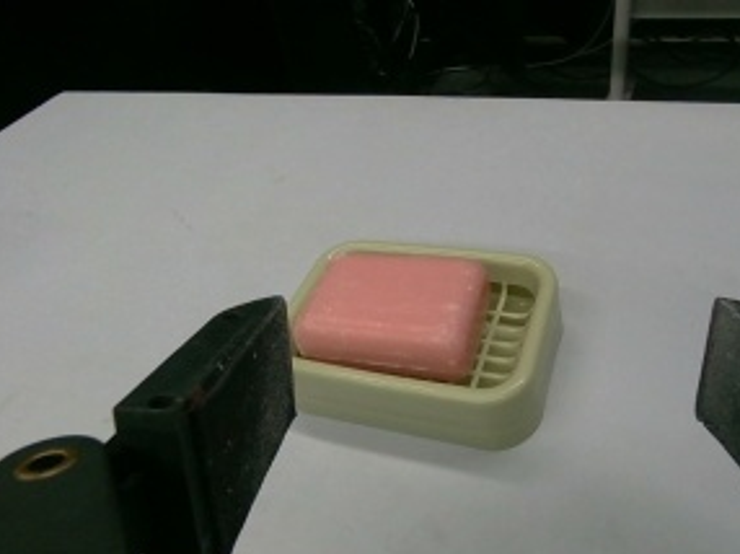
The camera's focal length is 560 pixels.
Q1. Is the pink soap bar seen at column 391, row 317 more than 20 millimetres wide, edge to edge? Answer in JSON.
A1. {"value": true}

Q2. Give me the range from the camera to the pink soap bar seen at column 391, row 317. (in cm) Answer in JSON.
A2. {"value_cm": 22.9}

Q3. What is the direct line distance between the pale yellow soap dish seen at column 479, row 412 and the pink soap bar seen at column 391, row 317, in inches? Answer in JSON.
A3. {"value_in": 2.1}

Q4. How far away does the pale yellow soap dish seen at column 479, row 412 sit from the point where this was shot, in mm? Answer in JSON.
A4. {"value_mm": 217}

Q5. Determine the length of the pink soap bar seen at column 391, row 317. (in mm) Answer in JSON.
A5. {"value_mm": 77}

